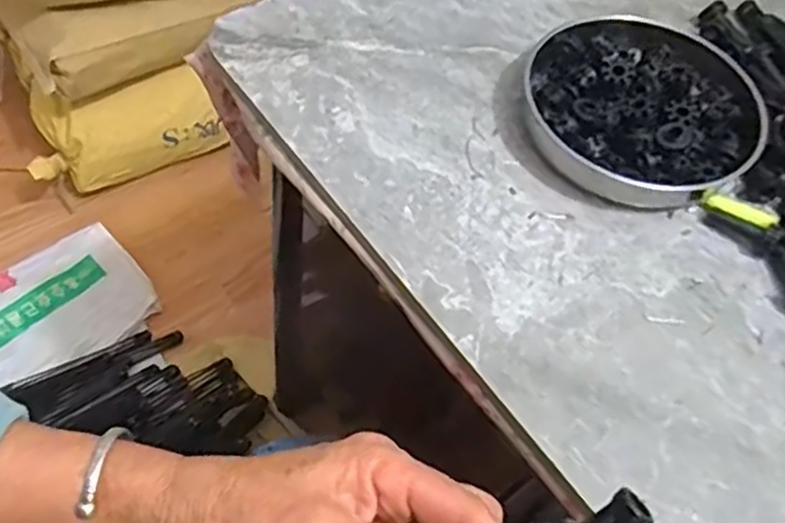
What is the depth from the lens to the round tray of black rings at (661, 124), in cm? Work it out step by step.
Edges: (524, 115), (769, 115)
Actual span across the view: about 15.1 cm
Span in pixels = 769 - 524 = 245 px
Focal length: about 730 px
Depth = focal length * actual span / span in pixels = 730 * 15.1 / 245 = 45.0 cm
